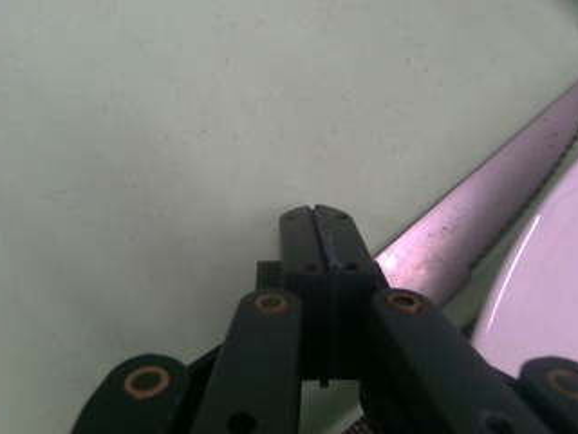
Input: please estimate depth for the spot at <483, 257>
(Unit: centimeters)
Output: ~10.9 cm
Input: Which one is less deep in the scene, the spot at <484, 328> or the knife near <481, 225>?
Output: The spot at <484, 328>
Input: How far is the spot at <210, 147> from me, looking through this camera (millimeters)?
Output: ~115 mm
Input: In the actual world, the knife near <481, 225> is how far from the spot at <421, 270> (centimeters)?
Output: ~2.1 cm
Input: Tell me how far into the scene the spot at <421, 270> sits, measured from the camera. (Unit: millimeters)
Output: ~109 mm
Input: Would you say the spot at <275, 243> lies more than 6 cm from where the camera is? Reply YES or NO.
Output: YES
